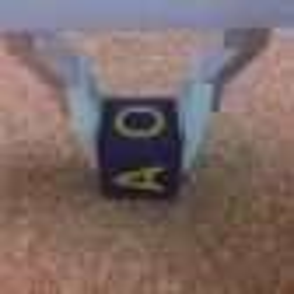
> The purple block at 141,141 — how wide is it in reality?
approx. 3.4 cm
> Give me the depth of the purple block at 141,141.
approx. 15.5 cm
